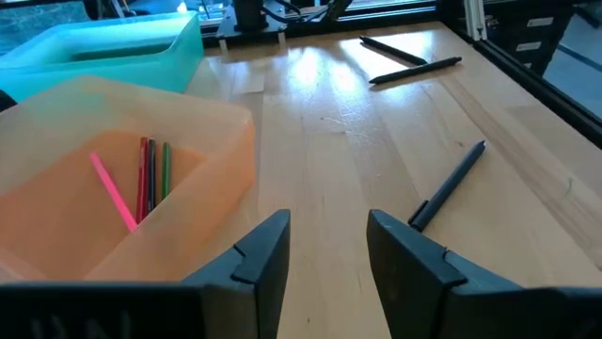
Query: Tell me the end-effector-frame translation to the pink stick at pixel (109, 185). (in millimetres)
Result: 209 mm to the left, 61 mm down, 188 mm forward
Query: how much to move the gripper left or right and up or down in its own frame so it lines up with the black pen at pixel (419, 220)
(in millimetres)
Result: 81 mm to the right, 62 mm down
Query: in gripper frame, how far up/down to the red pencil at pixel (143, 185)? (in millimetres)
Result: 58 mm down
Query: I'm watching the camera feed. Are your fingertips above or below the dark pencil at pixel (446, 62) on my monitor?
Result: Below
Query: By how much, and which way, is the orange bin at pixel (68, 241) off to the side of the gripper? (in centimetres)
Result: 21.6 cm to the left
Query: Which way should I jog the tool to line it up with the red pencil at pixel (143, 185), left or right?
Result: Left
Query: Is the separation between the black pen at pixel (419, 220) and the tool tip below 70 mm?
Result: No
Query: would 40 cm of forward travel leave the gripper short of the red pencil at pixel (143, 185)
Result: No
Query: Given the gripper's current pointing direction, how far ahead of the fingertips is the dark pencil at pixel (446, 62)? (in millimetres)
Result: About 353 mm
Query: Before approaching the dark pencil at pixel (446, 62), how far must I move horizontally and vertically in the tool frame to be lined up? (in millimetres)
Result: 187 mm to the right, 56 mm up
